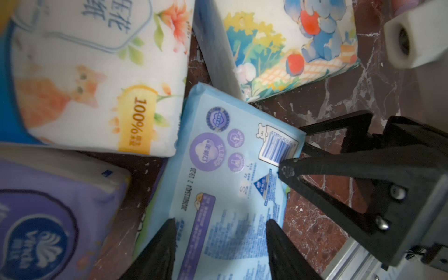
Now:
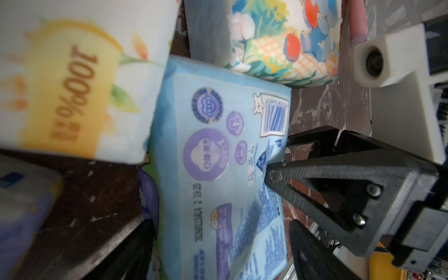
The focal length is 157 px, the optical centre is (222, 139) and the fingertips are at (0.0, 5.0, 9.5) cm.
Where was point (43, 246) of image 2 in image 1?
[123, 218]
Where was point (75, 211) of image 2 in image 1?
[139, 197]
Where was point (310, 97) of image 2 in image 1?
[340, 88]
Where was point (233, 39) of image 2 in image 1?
[241, 84]
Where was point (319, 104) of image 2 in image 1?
[354, 93]
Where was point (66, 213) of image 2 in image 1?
[134, 199]
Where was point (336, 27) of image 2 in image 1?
[345, 16]
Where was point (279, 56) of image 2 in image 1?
[283, 77]
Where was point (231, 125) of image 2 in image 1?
[232, 137]
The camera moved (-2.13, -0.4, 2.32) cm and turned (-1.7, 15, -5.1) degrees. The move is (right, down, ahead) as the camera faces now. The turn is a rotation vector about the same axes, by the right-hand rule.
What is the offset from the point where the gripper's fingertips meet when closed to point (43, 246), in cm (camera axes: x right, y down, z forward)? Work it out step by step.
In image 1: (123, 218)
Lens distortion: small
With the camera's turn undone = (123, 218) rotated by (1.7, -15, 5.1) degrees = (46, 218)
Parallax in y = 218 − 246 = -28 px
Pixels from centre = 218 − 139 = 79 px
Depth = (focal length × move down − pixels from centre × move ahead) ÷ parallax = (157 × (-0.4) − 79 × 2.32) ÷ (-28) = (-62.8 − 183.28) ÷ (-28) = -246.08 ÷ (-28) = 8.8 cm
Right of the camera ≈ -10.1 cm
Down from the camera ≈ 5.6 cm
From the fingertips = (right, down, depth) − fingertips = (-10.1, 5.6, 8.8) − (0.0, 5.0, 9.5) = (-10.1, 0.6, -0.7) cm
Between the fingers? no
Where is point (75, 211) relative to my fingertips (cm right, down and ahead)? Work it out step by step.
In image 1: (139, 197)
Lens distortion: small
With the camera's turn undone = (139, 197) rotated by (1.7, -15, 5.1) degrees = (72, 192)
Parallax in y = 192 − 211 = -19 px
Pixels from centre = 192 − 139 = 53 px
Depth = (focal length × move down − pixels from centre × move ahead) ÷ parallax = (157 × (-0.4) − 53 × 2.32) ÷ (-19) = (-62.8 − 122.96) ÷ (-19) = -185.76 ÷ (-19) = 9.8 cm
Right of the camera ≈ -9.3 cm
Down from the camera ≈ 4.2 cm
From the fingertips = (right, down, depth) − fingertips = (-9.3, 4.2, 9.8) − (0.0, 5.0, 9.5) = (-9.3, -0.8, 0.3) cm
Between the fingers? no
